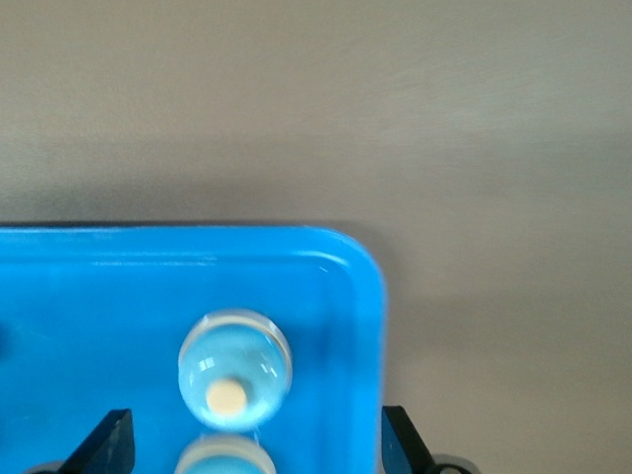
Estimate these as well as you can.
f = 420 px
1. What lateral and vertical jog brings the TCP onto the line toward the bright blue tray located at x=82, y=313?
4.2 inches to the left and 0.8 inches up
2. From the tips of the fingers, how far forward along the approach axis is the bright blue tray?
roughly 3.4 inches
